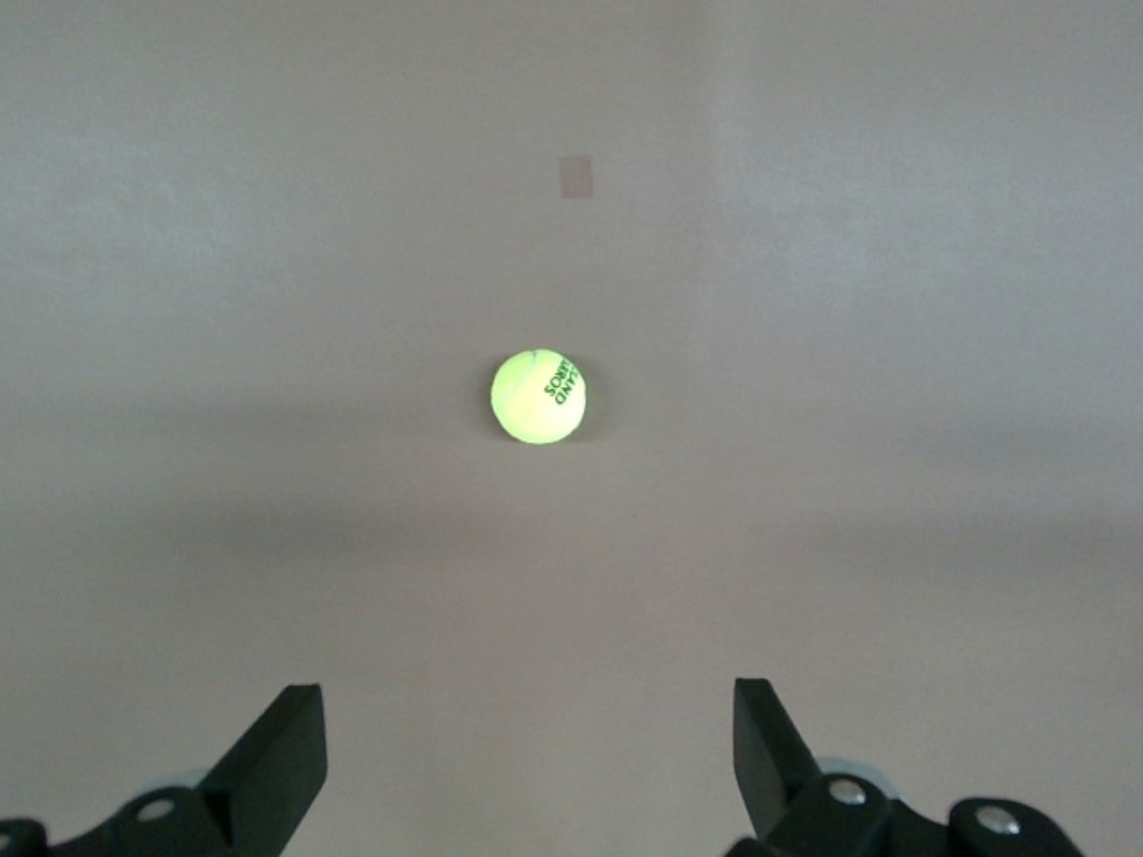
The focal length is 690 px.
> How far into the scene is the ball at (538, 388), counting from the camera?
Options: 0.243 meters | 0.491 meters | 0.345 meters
0.491 meters
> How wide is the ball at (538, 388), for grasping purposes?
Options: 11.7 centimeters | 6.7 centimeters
6.7 centimeters
